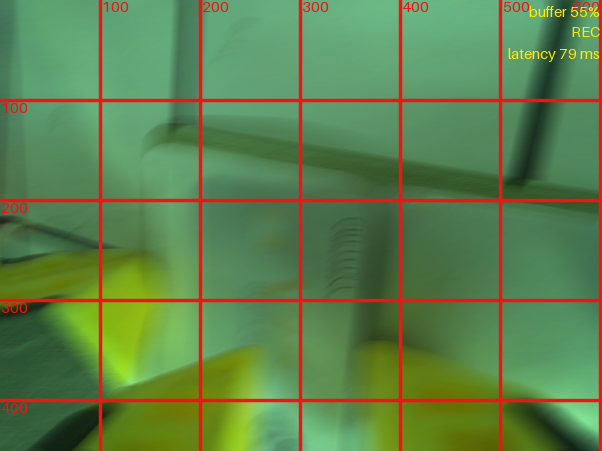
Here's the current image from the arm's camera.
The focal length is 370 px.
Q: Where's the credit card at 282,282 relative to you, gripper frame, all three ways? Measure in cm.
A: 0.7 cm to the left, 1.4 cm up and 1.6 cm forward.
